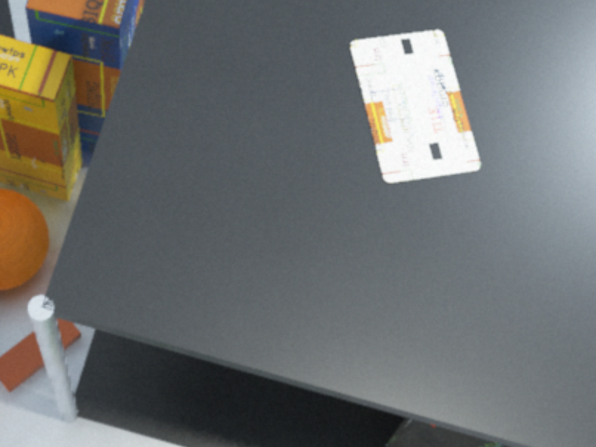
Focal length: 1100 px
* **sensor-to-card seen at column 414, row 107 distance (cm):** 61
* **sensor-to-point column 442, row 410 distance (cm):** 55
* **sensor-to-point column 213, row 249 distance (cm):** 57
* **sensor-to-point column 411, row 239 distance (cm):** 58
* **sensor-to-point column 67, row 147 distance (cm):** 80
